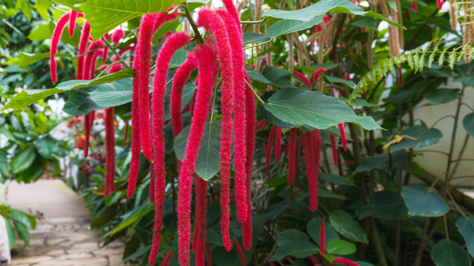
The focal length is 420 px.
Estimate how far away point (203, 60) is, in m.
0.577
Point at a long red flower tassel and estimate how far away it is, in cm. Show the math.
Location: (227, 111)
Edge pixels: (214, 11), (229, 249)
Size in pixels = √((229 - 214)² + (249 - 11)²) = 238 px
Actual size ≈ 29.9 cm
Distance from the camera = focal length · actual size / size in pixels = 420 · 29.9 / 238 = 52.8 cm
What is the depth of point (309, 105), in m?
0.650
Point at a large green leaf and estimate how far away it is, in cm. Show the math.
Location: (314, 109)
Edge pixels: (268, 100), (381, 127)
Size in pixels = √((381 - 268)² + (127 - 100)²) = 116 px
Actual size ≈ 17.7 cm
Distance from the camera = focal length · actual size / size in pixels = 420 · 17.7 / 116 = 64.1 cm
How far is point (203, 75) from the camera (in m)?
0.564
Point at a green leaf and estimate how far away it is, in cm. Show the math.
Location: (62, 87)
Edge pixels: (2, 109), (132, 70)
Size in pixels = √((132 - 2)² + (109 - 70)²) = 136 px
Actual size ≈ 19.1 cm
Distance from the camera = focal length · actual size / size in pixels = 420 · 19.1 / 136 = 59.0 cm
